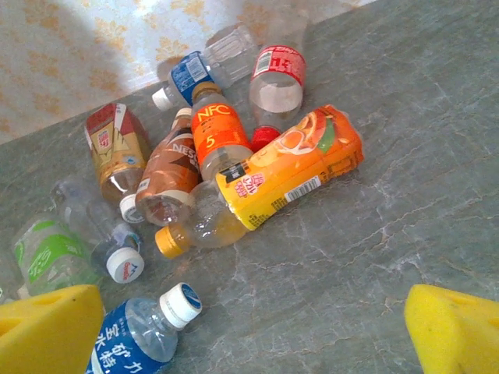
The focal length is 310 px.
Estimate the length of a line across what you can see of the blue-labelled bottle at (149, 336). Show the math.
Real size ≈ 6.1 cm
Endpoints: (110, 312), (174, 352)
Apparent size = √((174 − 110)² + (352 − 312)²) = 75 px
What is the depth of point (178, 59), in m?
0.506
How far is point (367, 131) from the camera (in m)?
0.314
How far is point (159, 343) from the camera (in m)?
0.235
